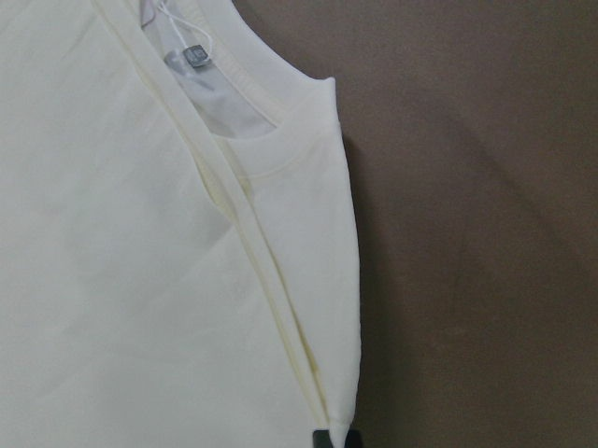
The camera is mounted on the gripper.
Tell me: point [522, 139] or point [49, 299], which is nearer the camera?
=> Of point [49, 299] and point [522, 139], the one nearer the lens is point [522, 139].
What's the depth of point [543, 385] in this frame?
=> The photo places point [543, 385] at a depth of 7.4 in.
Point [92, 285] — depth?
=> Measured from the camera, point [92, 285] is 10.3 in away.
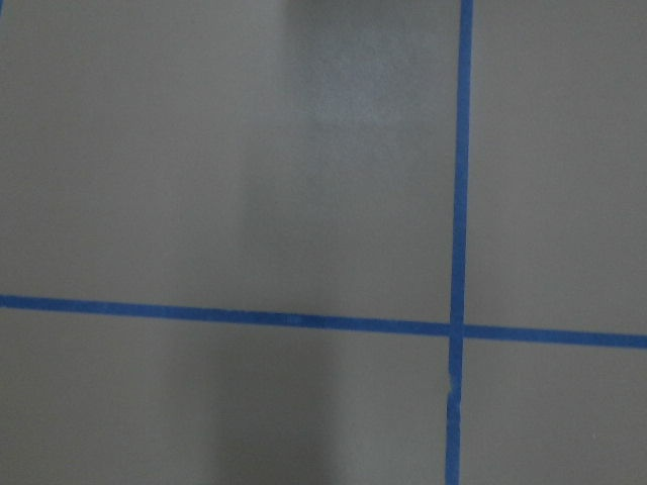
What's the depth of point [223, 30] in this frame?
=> The photo places point [223, 30] at a depth of 15.2 in.
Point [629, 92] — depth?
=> Measured from the camera, point [629, 92] is 14.4 in away.
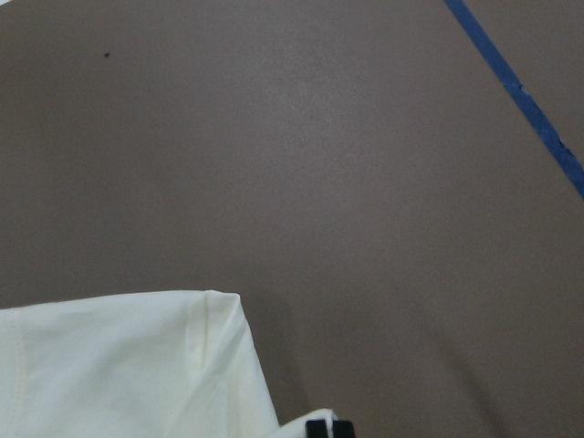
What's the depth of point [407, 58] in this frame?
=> The photo places point [407, 58] at a depth of 10.4 in.
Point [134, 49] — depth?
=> Measured from the camera, point [134, 49] is 11.1 in away.
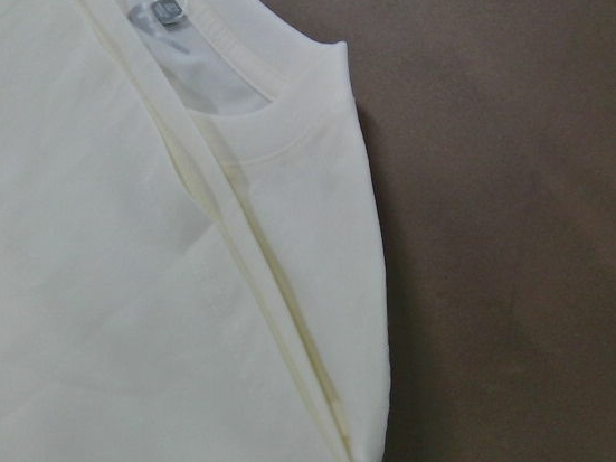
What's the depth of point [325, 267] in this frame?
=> The photo places point [325, 267] at a depth of 8.0 in.
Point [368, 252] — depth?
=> Measured from the camera, point [368, 252] is 7.8 in away.
